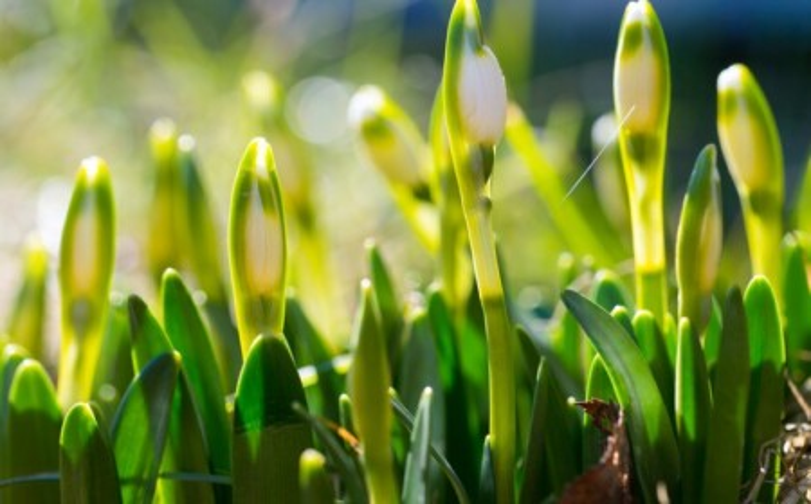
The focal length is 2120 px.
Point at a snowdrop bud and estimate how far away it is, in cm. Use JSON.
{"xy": [258, 245], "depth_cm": 40.4}
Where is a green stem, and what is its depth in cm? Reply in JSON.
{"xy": [647, 218], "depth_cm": 44.1}
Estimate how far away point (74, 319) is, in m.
0.446
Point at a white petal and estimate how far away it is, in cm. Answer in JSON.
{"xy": [482, 96], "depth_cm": 39.1}
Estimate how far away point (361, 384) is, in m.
0.375
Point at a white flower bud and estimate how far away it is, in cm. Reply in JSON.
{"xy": [747, 132], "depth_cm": 45.7}
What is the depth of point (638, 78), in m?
0.425
